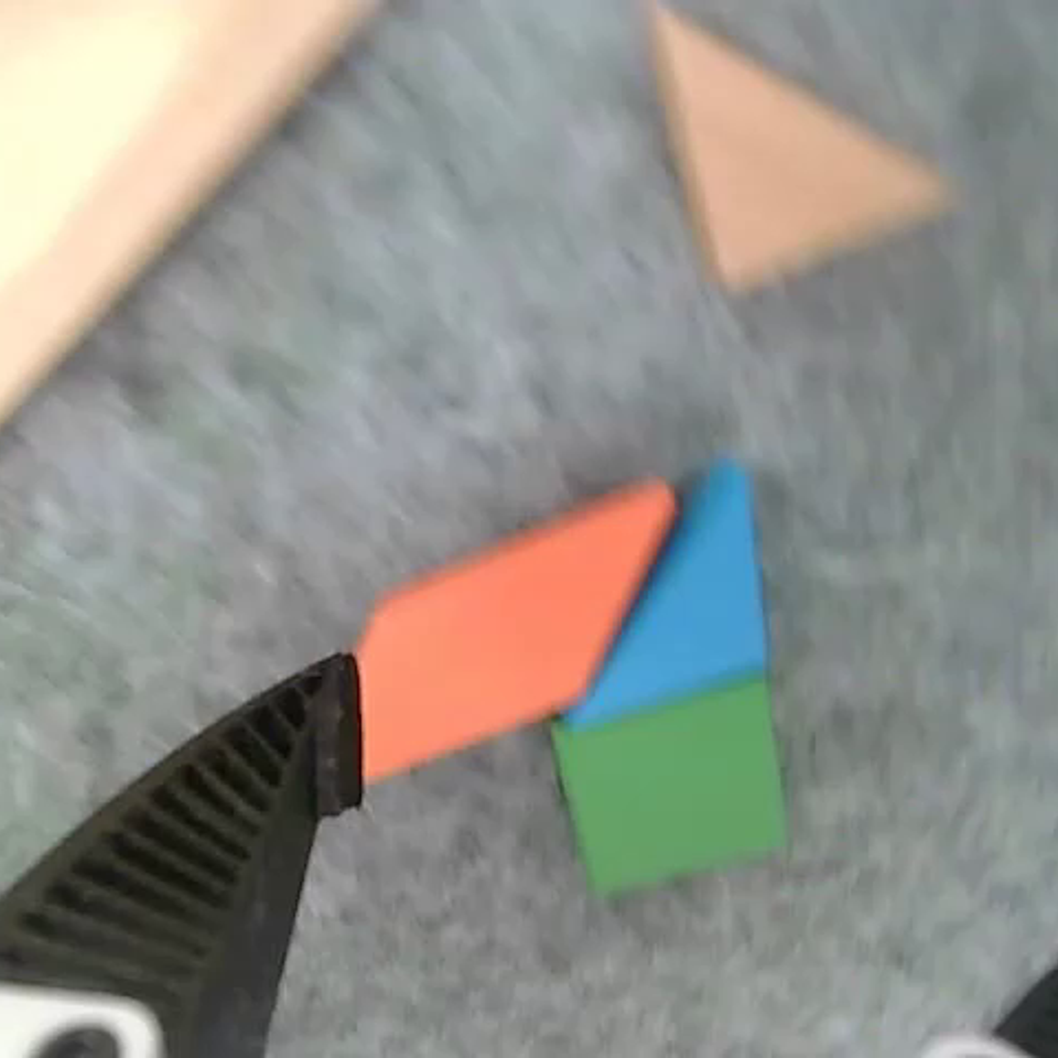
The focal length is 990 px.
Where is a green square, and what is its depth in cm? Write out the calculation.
Pixel: (673, 781)
Edges: (571, 811), (776, 766)
Size in the image = sqrt((776 - 571)^2 + (811 - 766)^2) = 210 px
True size: about 3.5 cm
Distance = focal length * true size / size in the image = 990 * 3.5 / 210 = 16.5 cm
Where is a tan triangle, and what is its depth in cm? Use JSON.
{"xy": [774, 166], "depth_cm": 13.3}
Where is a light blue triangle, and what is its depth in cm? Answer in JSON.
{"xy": [697, 607], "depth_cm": 15.5}
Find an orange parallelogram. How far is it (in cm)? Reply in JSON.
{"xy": [510, 629], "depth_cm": 15.5}
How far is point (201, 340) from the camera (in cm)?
14.3
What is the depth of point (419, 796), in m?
0.176
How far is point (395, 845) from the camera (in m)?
0.179
